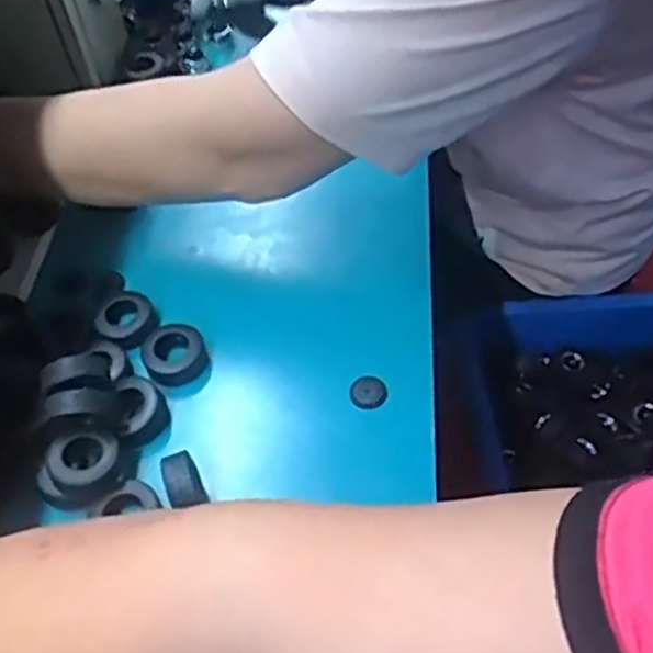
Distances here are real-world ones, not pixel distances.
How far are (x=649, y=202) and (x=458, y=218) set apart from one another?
0.16 m

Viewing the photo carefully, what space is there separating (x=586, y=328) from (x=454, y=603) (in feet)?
1.91

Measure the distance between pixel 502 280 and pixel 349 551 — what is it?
21.04 inches

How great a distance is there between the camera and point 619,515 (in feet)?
0.68

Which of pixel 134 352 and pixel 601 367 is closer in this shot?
pixel 134 352

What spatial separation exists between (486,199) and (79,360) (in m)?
0.40

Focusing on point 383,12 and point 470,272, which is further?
point 470,272

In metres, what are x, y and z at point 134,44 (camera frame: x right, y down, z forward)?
(-0.187, -0.274, 0.759)

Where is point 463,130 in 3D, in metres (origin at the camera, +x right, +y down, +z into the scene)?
(0.079, -0.113, 0.452)

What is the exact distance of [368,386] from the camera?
0.46 meters

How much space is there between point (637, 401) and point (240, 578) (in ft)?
1.85

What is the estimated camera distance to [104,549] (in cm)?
26.6

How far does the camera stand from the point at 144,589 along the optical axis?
24.8 centimetres

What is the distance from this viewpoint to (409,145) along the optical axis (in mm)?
450

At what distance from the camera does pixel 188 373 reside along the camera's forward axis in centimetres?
46.7

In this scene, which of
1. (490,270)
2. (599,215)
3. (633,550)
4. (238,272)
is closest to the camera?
(633,550)

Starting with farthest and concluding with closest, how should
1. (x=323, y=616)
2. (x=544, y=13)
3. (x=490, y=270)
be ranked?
1. (x=490, y=270)
2. (x=544, y=13)
3. (x=323, y=616)

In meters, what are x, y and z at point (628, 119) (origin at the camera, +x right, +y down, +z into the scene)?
(0.228, -0.157, 0.597)

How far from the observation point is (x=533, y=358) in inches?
29.51

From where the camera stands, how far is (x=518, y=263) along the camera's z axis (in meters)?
0.73

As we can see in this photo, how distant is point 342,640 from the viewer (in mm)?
228

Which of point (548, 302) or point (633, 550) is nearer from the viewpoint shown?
point (633, 550)

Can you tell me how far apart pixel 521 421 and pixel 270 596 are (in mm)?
503
